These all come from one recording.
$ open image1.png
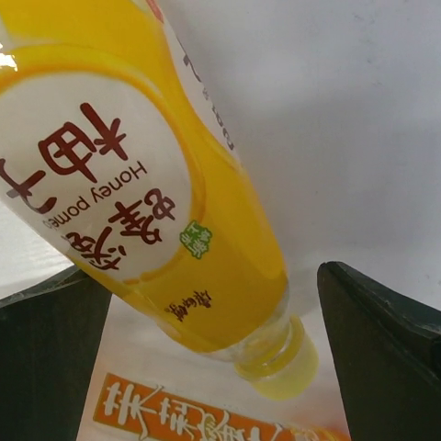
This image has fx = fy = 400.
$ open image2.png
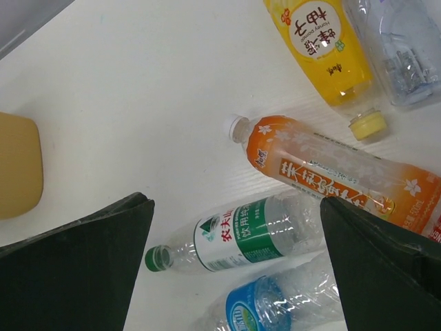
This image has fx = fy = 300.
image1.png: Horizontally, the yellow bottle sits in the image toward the left.
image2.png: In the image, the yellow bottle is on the right.
